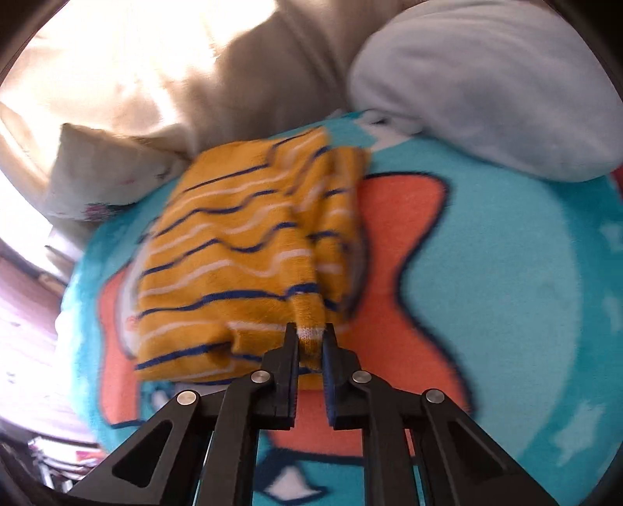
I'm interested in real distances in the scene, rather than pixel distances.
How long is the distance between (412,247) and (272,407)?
0.462 ft

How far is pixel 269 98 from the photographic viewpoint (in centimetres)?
30.5

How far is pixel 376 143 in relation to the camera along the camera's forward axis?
230mm

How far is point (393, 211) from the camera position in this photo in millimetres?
181

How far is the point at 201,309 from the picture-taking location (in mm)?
137

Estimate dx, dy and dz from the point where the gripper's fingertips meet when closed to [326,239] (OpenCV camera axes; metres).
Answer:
(0.010, -0.053, 0.007)

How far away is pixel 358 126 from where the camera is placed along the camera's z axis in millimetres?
253

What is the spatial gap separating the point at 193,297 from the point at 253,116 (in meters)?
0.33

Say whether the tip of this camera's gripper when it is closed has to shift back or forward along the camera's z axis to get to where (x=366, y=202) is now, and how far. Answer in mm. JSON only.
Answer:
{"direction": "forward", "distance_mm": 67}

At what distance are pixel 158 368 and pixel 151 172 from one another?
37.5 cm

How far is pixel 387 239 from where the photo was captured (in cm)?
17.2

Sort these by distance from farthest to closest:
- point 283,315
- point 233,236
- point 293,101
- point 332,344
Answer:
1. point 293,101
2. point 233,236
3. point 283,315
4. point 332,344

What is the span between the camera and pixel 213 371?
133 mm

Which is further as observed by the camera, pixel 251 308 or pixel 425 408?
pixel 251 308

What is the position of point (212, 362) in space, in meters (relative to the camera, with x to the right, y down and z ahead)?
(-0.058, 0.057, 0.129)

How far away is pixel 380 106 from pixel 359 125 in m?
0.04

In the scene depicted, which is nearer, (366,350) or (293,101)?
(366,350)

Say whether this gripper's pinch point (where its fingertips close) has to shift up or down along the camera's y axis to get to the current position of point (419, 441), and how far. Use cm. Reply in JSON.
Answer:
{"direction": "down", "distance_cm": 1.9}

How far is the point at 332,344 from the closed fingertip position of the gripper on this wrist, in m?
0.04

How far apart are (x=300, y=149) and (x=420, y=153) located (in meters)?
0.12

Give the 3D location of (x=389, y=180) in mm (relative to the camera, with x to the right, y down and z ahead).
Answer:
(74, -80, 199)

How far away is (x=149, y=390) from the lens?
7.09 inches

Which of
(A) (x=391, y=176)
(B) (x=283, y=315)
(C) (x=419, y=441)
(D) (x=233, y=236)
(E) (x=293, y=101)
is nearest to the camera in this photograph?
(C) (x=419, y=441)

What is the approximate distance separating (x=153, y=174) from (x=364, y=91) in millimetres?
384

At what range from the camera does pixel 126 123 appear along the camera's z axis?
24.8 centimetres

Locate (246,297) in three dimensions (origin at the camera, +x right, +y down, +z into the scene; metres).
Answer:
(-0.033, 0.016, 0.126)

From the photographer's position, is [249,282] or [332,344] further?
[249,282]
